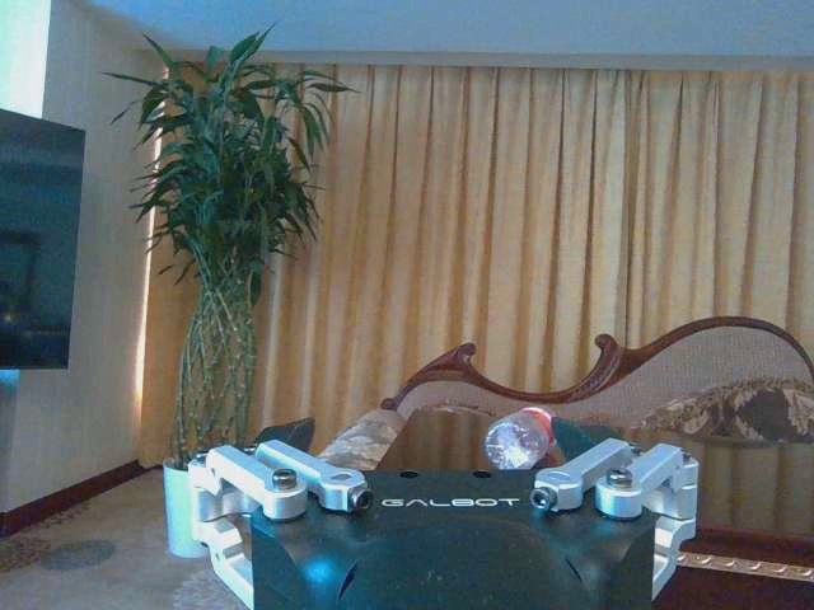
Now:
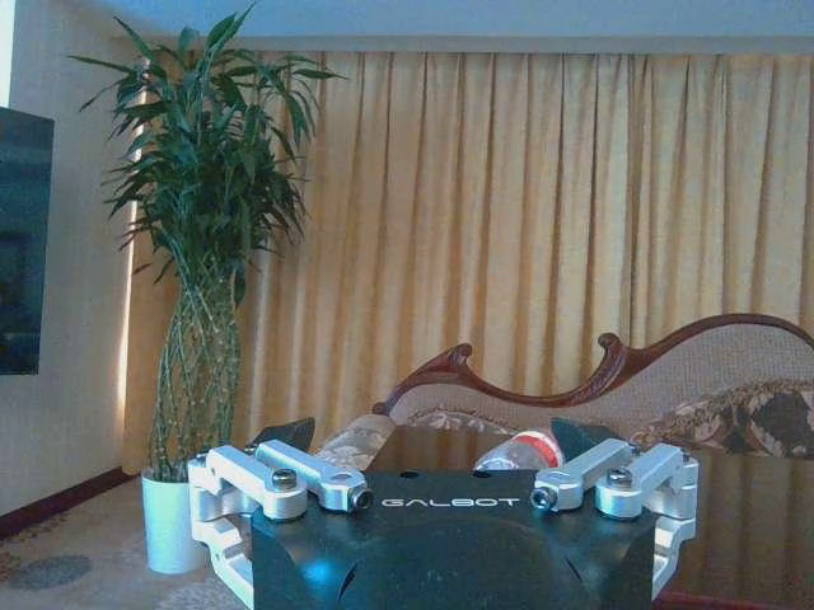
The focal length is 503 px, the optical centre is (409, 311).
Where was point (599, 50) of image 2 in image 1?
[598, 65]
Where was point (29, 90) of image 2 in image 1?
[61, 102]
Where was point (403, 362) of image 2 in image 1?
[410, 361]
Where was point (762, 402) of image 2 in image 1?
[746, 398]
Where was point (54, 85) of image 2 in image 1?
[82, 97]
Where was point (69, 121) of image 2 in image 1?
[98, 131]
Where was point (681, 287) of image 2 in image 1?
[674, 292]
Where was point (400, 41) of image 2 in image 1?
[408, 55]
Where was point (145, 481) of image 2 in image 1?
[167, 470]
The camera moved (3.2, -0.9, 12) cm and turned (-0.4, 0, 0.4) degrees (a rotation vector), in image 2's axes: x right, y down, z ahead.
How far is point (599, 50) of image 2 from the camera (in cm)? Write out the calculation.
Same point in image 1: (598, 65)
Lens distortion: small
Without the rotation = (598, 65) rotated by (0.4, 0, -0.4) degrees = (597, 59)
Shift in y = 59 − 50 = 9 px, too small to triangulate
Depth ≈ 240.7 cm
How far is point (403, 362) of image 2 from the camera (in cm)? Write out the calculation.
Same point in image 1: (410, 361)
Lens distortion: small
Without the rotation = (410, 361) rotated by (0.4, 0, -0.4) degrees = (410, 357)
Shift in x = 410 − 403 = 7 px, too small to triangulate
Depth ≈ 253.9 cm
